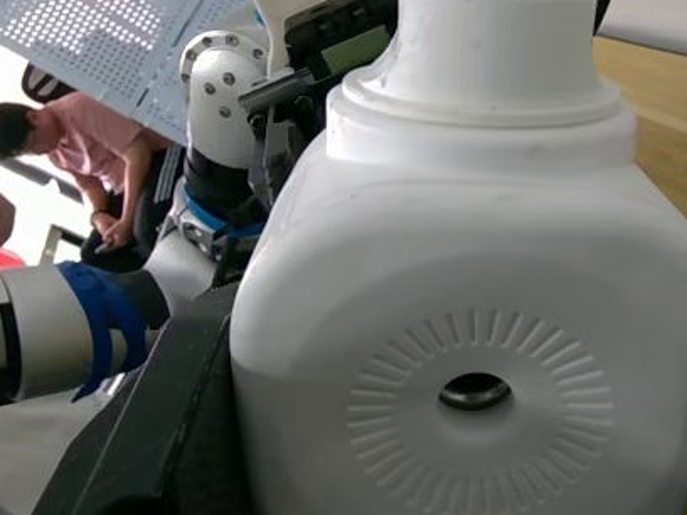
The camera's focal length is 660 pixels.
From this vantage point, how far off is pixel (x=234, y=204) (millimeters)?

341

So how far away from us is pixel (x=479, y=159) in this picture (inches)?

2.6

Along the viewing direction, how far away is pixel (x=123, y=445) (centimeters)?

6.4

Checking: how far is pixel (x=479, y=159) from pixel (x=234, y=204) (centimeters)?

28.4

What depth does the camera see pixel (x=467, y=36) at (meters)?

0.066

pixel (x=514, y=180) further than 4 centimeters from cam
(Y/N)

Y

